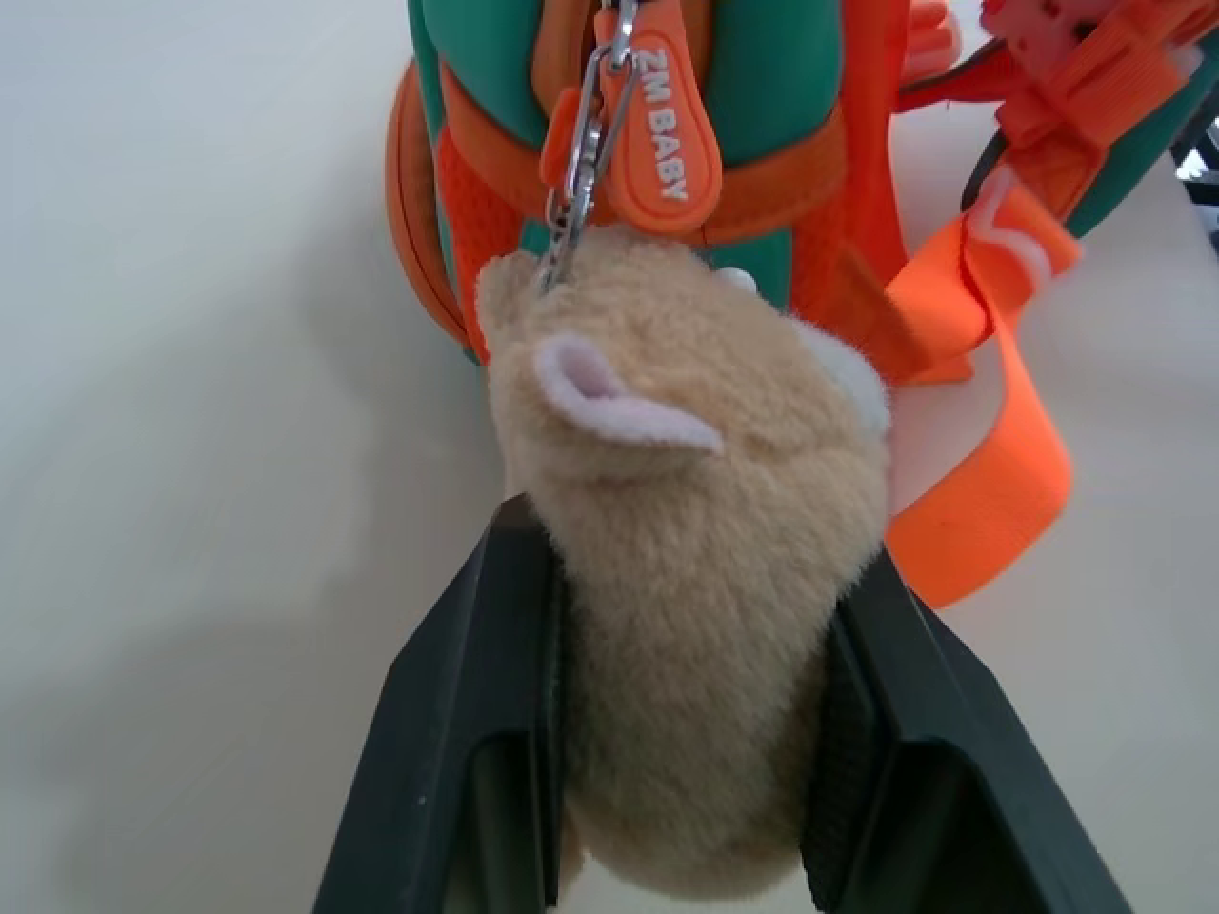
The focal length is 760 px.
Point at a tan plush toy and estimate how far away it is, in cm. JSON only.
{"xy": [694, 572], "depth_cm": 6.4}
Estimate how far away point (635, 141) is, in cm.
8.1
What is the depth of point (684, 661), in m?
0.065
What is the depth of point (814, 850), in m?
0.069
